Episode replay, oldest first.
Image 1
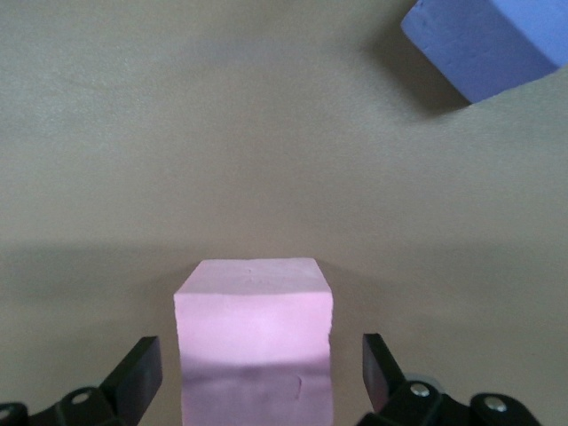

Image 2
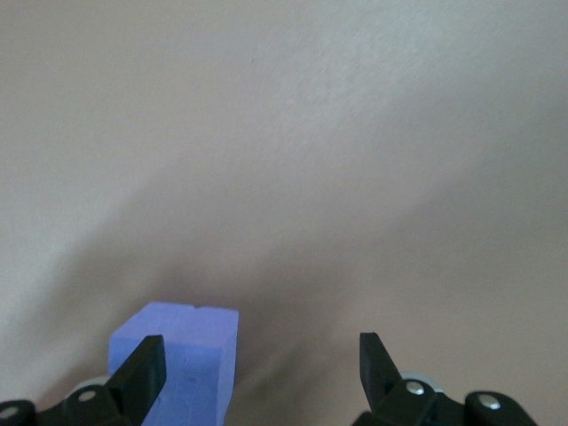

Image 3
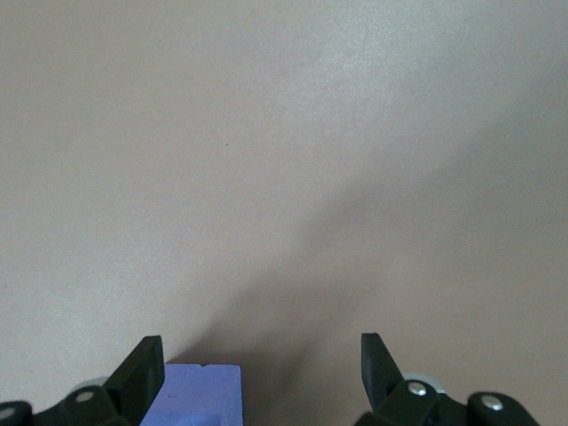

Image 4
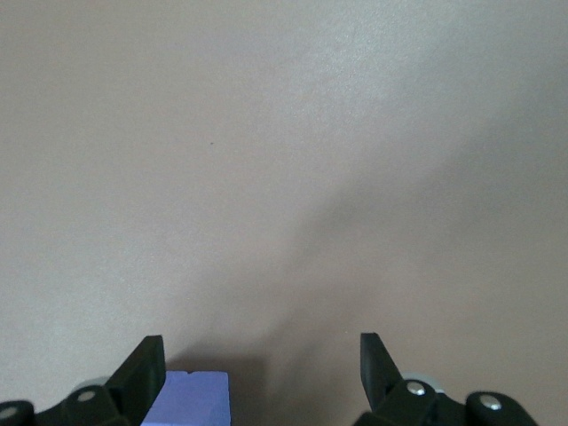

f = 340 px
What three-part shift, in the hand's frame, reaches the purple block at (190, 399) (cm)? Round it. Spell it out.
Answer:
Left by five centimetres, down by seven centimetres, forward by five centimetres
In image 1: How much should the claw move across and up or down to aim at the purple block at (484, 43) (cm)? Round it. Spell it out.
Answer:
Right by nine centimetres, up by thirteen centimetres
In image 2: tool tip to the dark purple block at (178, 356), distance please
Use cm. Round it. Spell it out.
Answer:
Five centimetres
